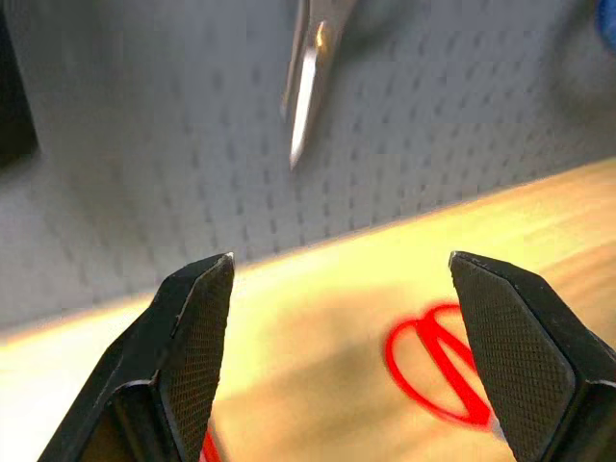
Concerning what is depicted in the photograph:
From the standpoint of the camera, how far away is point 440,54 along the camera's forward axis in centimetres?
27.9

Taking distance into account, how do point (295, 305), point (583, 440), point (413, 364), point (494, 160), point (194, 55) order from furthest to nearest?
point (494, 160) > point (295, 305) > point (413, 364) > point (194, 55) > point (583, 440)

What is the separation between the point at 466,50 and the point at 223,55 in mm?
184

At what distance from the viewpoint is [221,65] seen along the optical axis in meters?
0.227

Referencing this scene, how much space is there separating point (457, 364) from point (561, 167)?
11.59 inches

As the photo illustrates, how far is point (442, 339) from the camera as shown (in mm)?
272

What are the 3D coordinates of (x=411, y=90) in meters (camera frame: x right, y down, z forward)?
(0.079, -0.108, 0.288)

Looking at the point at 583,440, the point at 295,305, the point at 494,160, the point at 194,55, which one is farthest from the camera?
the point at 494,160

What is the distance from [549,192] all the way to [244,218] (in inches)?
12.81

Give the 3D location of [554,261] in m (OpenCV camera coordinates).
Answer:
(0.214, 0.025, 0.326)

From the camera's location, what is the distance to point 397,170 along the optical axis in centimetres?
33.4

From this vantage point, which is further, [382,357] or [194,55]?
[382,357]

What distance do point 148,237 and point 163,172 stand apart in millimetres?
55

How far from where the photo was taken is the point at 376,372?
0.257 metres

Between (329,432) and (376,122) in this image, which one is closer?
(329,432)

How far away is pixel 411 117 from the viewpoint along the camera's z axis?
0.304 meters

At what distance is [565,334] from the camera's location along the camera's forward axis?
65mm

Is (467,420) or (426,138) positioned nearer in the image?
(467,420)

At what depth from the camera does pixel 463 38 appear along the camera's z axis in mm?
278

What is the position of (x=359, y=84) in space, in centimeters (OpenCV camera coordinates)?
(3.6, -10.5, 26.7)

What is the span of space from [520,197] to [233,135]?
1.010ft

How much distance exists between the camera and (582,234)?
34.9 centimetres

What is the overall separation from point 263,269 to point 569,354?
0.281 m
